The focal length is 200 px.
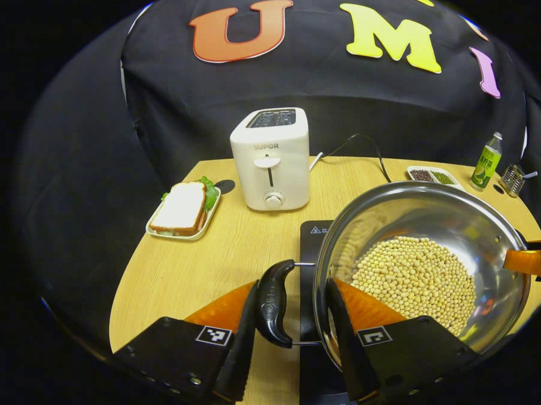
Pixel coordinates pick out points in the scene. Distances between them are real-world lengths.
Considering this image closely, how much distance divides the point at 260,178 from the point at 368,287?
220mm

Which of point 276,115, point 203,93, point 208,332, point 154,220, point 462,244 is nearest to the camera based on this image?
point 208,332

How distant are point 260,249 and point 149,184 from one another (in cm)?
53.3

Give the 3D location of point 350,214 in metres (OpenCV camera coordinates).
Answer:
(0.068, 0.012, 0.154)

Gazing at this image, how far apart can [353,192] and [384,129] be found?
0.315 m

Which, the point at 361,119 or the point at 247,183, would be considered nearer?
the point at 247,183

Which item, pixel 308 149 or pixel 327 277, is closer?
pixel 327 277

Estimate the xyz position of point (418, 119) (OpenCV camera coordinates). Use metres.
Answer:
(0.459, -0.314, 0.423)

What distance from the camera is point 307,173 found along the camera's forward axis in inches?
11.69

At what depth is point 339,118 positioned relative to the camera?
0.480 m

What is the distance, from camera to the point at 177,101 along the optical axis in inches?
18.19

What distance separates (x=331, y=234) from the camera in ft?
0.463

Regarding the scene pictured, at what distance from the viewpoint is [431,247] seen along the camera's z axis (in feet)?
0.552

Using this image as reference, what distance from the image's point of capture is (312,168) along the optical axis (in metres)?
0.454

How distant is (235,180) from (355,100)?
0.419 m

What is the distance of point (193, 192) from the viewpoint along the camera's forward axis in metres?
0.341

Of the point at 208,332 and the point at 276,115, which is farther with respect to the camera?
the point at 276,115

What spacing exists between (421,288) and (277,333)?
16.0 cm

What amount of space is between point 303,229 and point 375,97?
49.5 cm

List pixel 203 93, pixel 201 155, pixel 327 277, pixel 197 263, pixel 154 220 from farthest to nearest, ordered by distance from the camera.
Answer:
pixel 201 155
pixel 203 93
pixel 154 220
pixel 197 263
pixel 327 277

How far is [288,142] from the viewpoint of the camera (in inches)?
9.68

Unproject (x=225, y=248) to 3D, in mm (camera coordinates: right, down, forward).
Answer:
(-71, 81, 285)

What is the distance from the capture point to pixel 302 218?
1.052 feet
